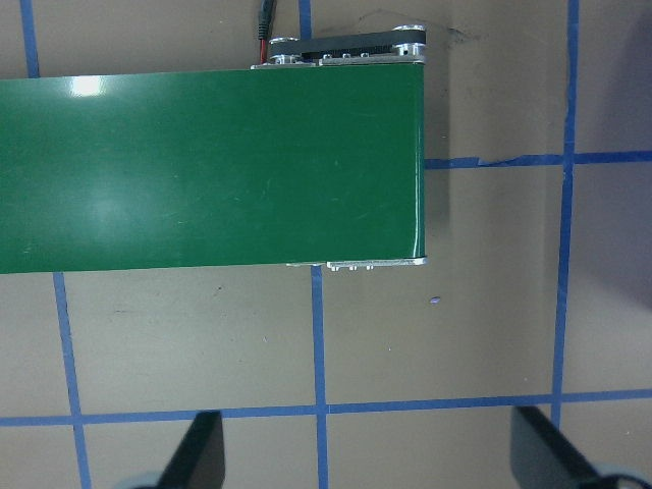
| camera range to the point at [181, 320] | 453 millimetres |
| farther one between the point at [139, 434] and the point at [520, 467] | the point at [139, 434] |
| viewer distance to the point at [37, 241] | 365 millimetres |
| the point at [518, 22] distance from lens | 414 millimetres |
